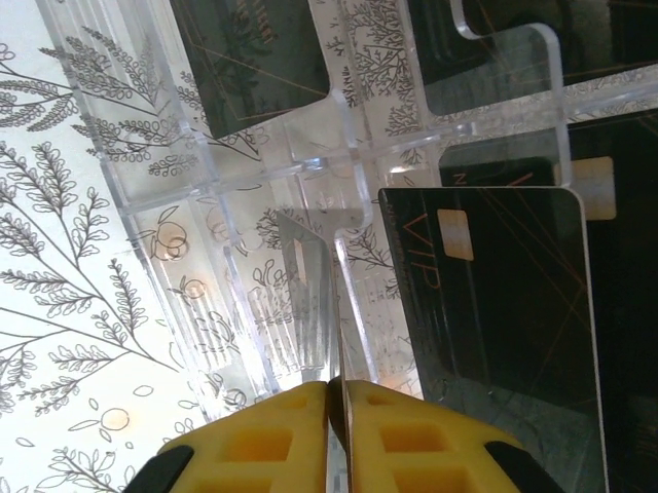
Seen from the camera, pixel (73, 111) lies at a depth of 12 cm.
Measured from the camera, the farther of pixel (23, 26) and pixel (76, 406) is pixel (76, 406).
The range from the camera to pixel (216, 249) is 14 cm.
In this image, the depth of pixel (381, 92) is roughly 14 cm.
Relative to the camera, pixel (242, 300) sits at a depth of 15 cm.
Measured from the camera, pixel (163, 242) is 14 cm away.
